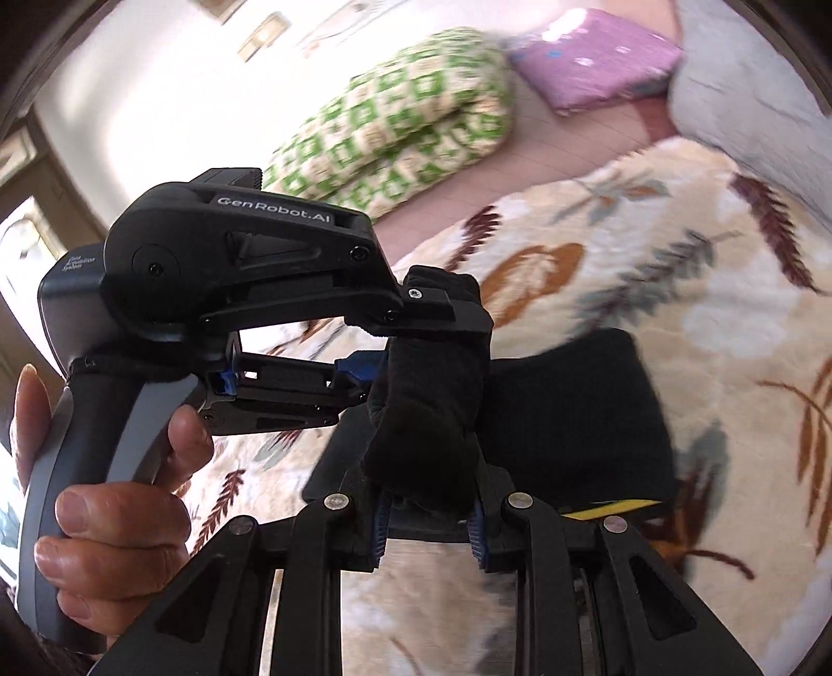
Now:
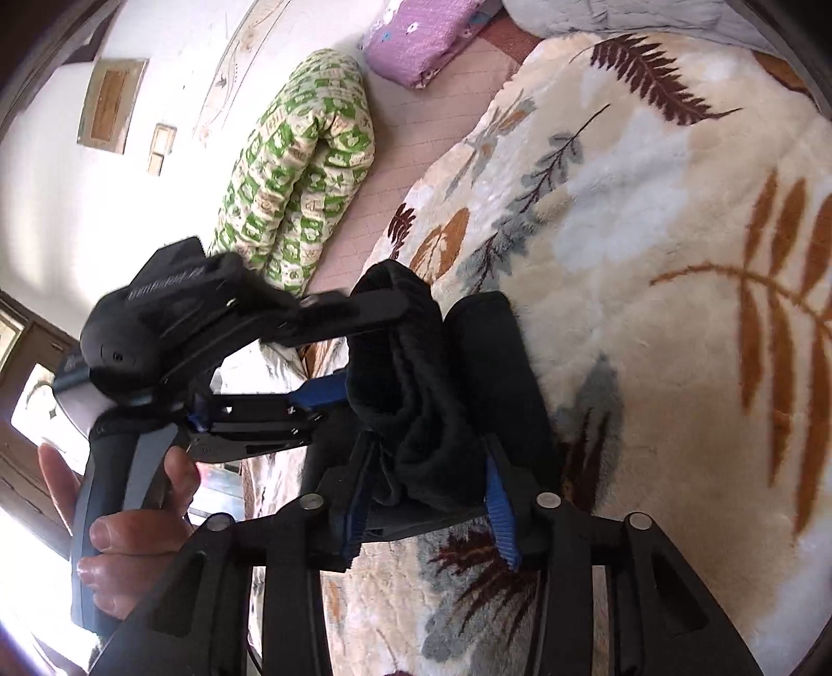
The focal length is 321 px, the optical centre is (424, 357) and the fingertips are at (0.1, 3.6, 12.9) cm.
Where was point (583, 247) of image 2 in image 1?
[710, 335]
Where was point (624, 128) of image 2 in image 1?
[751, 259]
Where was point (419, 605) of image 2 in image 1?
[477, 618]
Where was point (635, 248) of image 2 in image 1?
[750, 354]
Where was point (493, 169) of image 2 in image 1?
[618, 225]
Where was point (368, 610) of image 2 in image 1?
[378, 613]
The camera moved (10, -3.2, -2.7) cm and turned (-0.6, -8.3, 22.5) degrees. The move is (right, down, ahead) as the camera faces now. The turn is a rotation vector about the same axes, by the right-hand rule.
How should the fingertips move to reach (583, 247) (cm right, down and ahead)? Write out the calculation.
In image 1: (710, 335)
Lens distortion: too large to triangulate
Depth by eye: about 14.4 cm
Right of the camera: about 8.2 cm
Down from the camera: about -5.7 cm
Offset = (right, down, depth) - fingertips = (8.2, -5.7, 14.4) - (0.1, 3.6, 12.9) = (8.1, -9.3, 1.5) cm
Between the fingers? no
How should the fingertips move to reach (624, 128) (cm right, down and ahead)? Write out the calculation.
In image 1: (751, 259)
Lens distortion: too large to triangulate
Depth by eye: about 12.9 cm
Right of the camera: about 12.3 cm
Down from the camera: about -14.0 cm
Offset = (right, down, depth) - fingertips = (12.3, -14.0, 12.9) - (0.1, 3.6, 12.9) = (12.2, -17.6, 0.0) cm
Between the fingers? no
